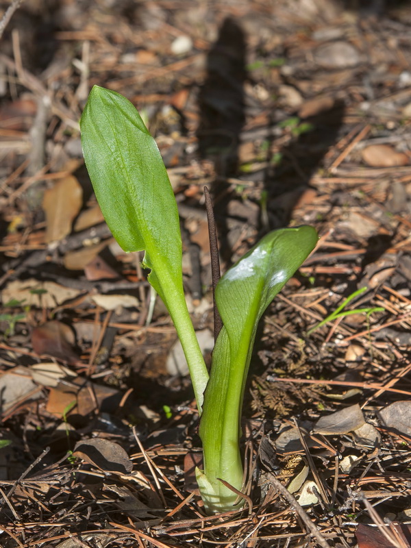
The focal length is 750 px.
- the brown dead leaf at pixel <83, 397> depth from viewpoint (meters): 0.322
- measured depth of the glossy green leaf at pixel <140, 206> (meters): 0.256
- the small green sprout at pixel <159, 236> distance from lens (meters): 0.258
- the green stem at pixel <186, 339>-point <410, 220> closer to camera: green stem at pixel <186, 339>
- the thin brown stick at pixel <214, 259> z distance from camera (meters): 0.260
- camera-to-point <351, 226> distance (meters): 0.382
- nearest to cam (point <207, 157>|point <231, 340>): point <231, 340>
